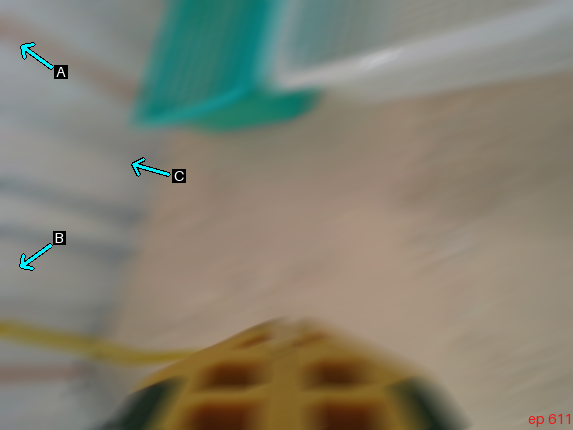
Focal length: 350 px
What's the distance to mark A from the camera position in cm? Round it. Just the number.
55

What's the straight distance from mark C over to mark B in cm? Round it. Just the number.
25

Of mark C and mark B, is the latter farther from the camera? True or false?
false

